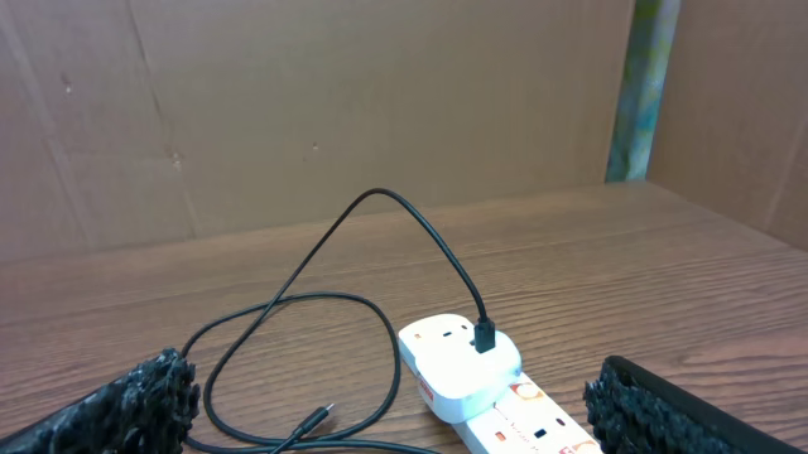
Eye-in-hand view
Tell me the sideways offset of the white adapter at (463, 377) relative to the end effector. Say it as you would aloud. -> Right by four centimetres
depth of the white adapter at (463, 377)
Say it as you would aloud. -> Twenty-six centimetres
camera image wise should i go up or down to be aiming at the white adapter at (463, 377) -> Down
